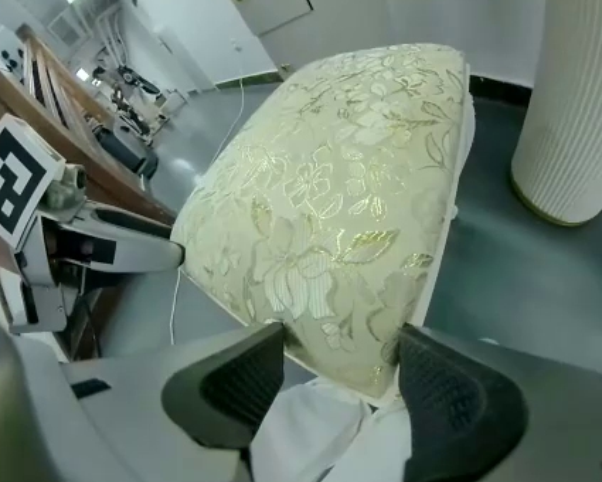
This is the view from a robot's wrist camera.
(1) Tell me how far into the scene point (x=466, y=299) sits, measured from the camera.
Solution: Roughly 39 centimeters from the viewpoint.
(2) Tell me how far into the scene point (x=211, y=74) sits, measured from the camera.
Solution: Roughly 228 centimeters from the viewpoint.
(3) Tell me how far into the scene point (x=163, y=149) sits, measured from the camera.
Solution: Roughly 241 centimeters from the viewpoint.
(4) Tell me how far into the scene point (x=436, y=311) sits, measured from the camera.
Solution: Roughly 42 centimeters from the viewpoint.
